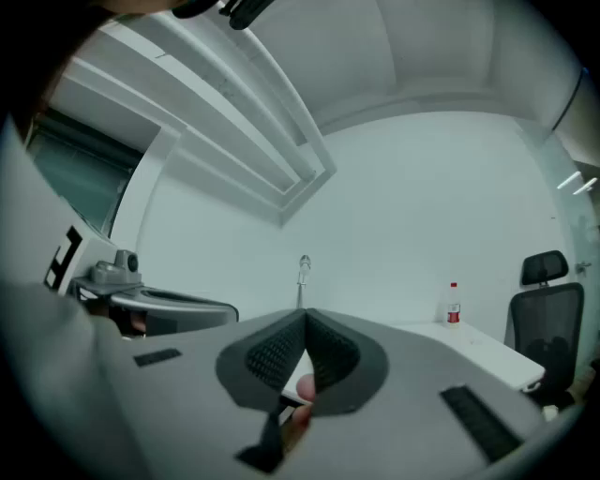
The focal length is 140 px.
Query: Tell me how far into the scene pixel x=328, y=212 sits, measured from the camera. Write numbers in words.
Result: One hundred two centimetres
Query: Pixel x=266, y=260: more than 50 centimetres from the lens or not?
Result: Yes
Query: Determine whether pixel x=225, y=286 is located at a distance greater than 100 centimetres from the camera.
Result: No
Query: From the viewpoint of this shot, is pixel x=293, y=147 under 40 centimetres away?
Result: No
Query: What is the true 3D distance from pixel x=225, y=286 to pixel x=349, y=230? Write numbers in words.
Result: Eighty-four centimetres
Query: How far from the camera would you say pixel x=349, y=230 is? Write numbers in words.
Result: Ninety-one centimetres
Query: What is the distance between the camera and pixel x=402, y=180? Write numbers in words.
Result: Seventy-nine centimetres
Query: Can you tell how far pixel x=312, y=262 is from the camera? Write numbers in words.
Result: Ninety-nine centimetres
